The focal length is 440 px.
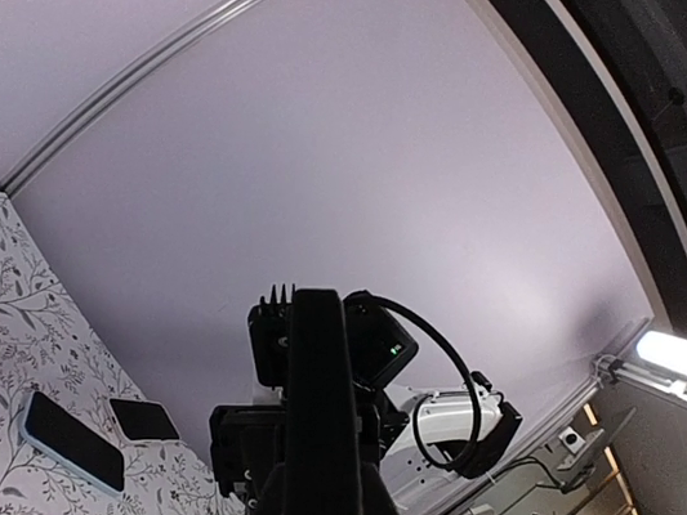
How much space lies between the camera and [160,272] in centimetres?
70.3

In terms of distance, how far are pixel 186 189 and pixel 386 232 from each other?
35.1cm

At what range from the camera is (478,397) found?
0.488m

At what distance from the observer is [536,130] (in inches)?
31.50

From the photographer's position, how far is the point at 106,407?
20.77 inches

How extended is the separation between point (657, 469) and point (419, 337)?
13.574 ft

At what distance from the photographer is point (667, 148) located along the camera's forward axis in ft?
6.354

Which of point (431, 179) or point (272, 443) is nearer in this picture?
point (272, 443)

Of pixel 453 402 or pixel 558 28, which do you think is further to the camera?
pixel 558 28

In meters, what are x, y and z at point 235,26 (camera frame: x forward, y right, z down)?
(0.704, -0.192, -0.420)

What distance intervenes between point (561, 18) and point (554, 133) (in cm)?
135.7

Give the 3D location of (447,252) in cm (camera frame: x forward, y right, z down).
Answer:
(77.9, 18.8, -0.8)

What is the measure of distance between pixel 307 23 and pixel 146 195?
42.2 centimetres

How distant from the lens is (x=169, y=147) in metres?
0.697

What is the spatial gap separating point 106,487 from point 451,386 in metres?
0.609

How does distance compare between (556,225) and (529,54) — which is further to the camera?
(529,54)

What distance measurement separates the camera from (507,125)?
2.590 ft

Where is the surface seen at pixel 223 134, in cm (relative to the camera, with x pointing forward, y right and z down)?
(71.1, -20.3, -21.0)

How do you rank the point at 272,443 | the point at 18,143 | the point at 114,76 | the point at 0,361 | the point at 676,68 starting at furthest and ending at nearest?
the point at 676,68
the point at 114,76
the point at 18,143
the point at 0,361
the point at 272,443

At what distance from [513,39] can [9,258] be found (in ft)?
8.573

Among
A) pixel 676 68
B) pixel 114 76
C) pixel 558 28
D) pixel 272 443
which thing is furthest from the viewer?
pixel 558 28

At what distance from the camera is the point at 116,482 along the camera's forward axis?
0.422 metres

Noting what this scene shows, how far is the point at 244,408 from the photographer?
0.816 feet
